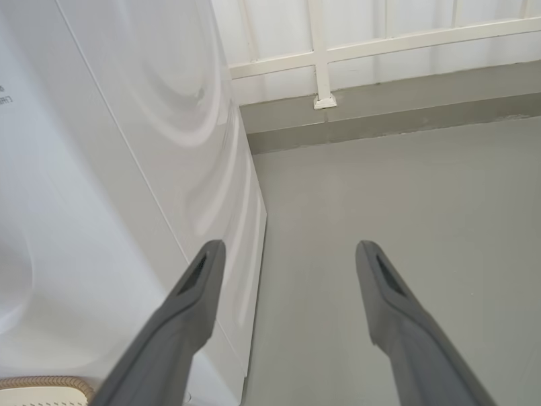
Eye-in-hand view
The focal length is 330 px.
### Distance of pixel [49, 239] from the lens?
I'd say 0.260 m.

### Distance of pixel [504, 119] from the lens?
I'd say 0.909 m.

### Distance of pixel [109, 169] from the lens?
I'd say 0.239 m.

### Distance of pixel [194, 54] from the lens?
I'd say 0.427 m.

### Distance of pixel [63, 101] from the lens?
I'd say 0.202 m.

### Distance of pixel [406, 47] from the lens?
I'd say 0.949 m.

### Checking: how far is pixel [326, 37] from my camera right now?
0.998 m from the camera.

